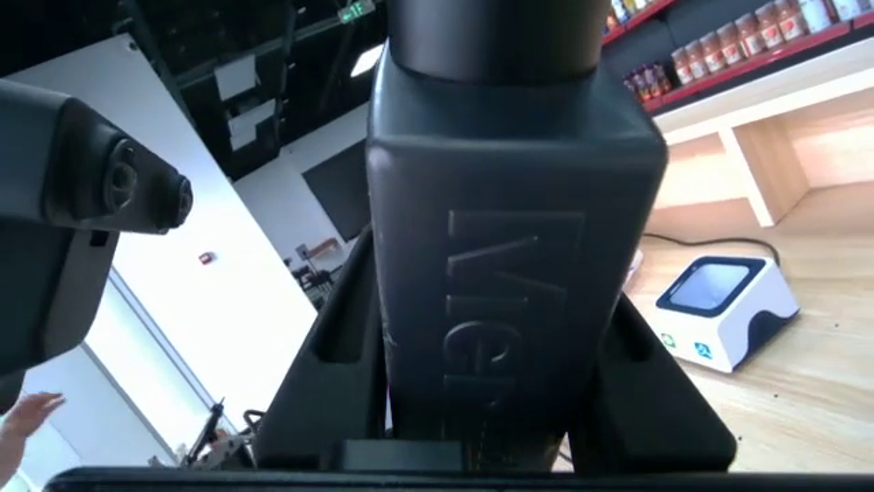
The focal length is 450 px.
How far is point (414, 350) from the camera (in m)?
0.071
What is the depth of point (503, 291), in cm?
6.3
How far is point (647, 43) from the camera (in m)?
2.375
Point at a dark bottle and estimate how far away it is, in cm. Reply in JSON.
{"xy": [516, 151], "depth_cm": 5.0}
